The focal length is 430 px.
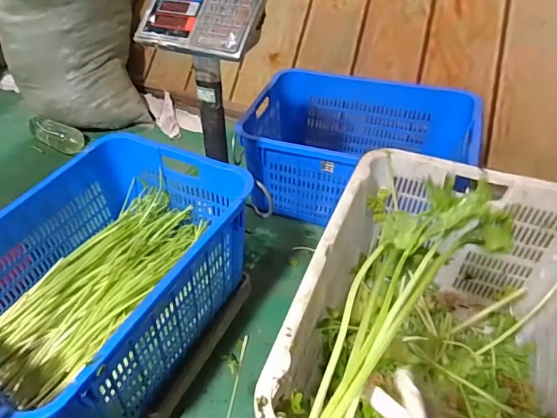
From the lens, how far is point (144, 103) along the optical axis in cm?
176.5

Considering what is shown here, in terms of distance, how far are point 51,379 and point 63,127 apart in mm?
1132

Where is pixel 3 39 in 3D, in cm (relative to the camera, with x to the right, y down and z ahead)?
(-99.0, -61.1, 141.8)

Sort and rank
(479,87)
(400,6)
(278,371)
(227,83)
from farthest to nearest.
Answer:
(227,83) → (479,87) → (400,6) → (278,371)

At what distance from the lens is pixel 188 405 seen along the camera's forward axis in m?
0.92

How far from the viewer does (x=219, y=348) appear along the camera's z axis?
1.00 metres

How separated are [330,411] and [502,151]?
1373mm

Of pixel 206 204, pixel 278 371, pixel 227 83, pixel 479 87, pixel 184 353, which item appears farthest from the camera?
pixel 227 83

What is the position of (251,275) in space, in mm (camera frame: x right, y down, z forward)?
(-76, 170, 1084)

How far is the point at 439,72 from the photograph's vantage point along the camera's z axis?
1465mm

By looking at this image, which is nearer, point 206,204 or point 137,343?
point 137,343

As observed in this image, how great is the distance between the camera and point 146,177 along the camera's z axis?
1.06 meters

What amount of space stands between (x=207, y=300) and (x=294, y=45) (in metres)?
0.99

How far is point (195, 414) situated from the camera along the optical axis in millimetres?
907

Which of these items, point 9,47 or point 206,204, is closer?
point 206,204

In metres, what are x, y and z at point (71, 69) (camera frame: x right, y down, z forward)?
(-0.769, -0.514, 1.494)

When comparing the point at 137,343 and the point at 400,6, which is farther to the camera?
the point at 400,6

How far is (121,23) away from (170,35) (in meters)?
0.94

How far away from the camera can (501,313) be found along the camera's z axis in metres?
1.11

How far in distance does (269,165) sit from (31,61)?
0.99m

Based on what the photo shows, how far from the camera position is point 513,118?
1.47m

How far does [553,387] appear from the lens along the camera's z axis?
0.89 meters

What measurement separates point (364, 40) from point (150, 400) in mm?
1163
